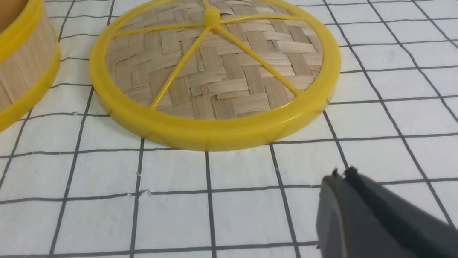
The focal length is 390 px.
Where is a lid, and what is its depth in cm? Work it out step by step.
Pixel: (215, 70)
Edges: (89, 70), (340, 70)
Apparent size = 340 − 89 = 251 px
Physical size ≈ 21.1 cm
Distance from the camera = focal length × physical size ÷ apparent size = 390 × 21.1 ÷ 251 = 32.8 cm
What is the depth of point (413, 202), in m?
0.249
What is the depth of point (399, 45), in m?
0.368
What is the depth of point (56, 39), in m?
0.374
